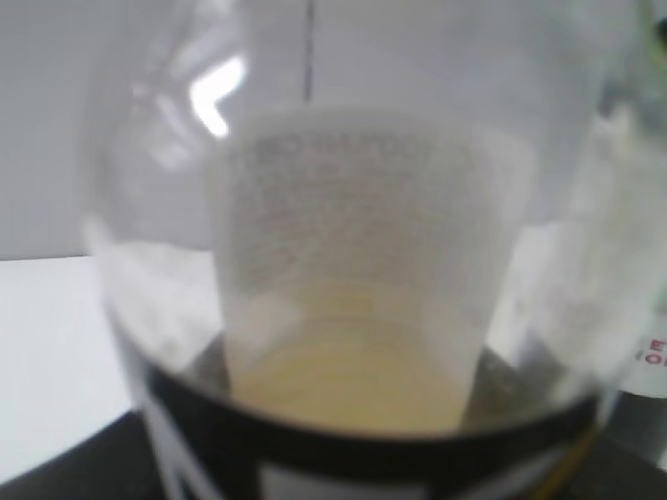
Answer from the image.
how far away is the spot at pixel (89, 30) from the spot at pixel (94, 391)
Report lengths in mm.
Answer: 173 millimetres.
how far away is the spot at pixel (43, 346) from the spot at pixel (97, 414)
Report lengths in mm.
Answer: 53 millimetres.
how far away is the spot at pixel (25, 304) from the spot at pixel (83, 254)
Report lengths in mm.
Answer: 49 millimetres.
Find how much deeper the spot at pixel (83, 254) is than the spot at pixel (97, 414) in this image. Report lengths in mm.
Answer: 96 millimetres.
